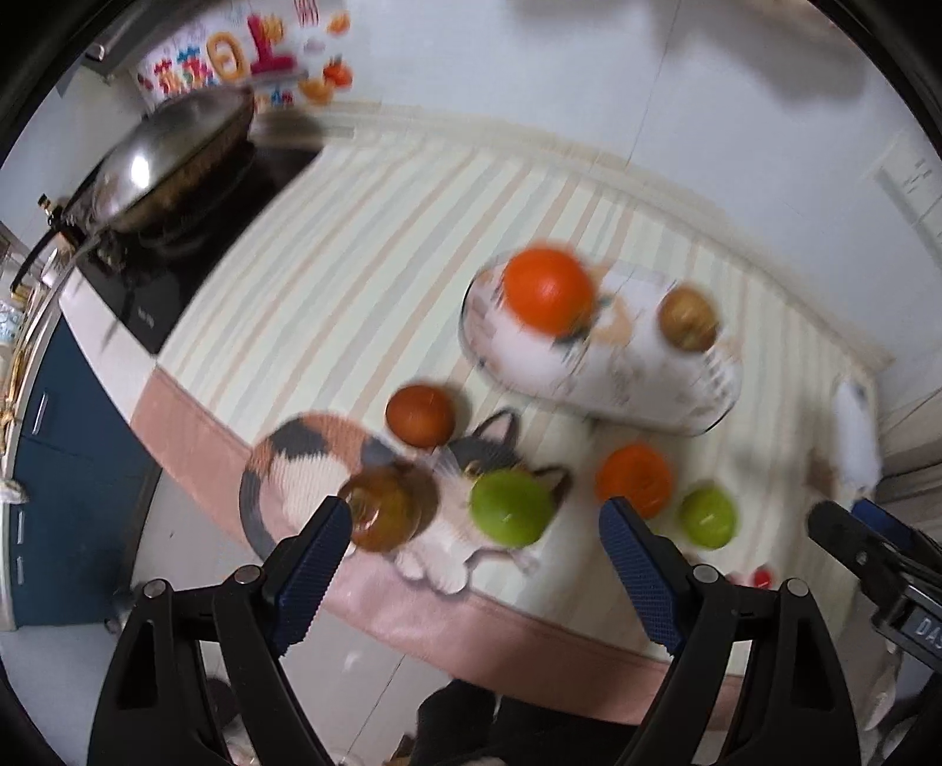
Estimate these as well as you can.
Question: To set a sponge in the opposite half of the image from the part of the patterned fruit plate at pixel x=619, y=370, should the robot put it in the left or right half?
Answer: left

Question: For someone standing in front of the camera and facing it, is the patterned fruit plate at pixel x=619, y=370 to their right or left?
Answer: left

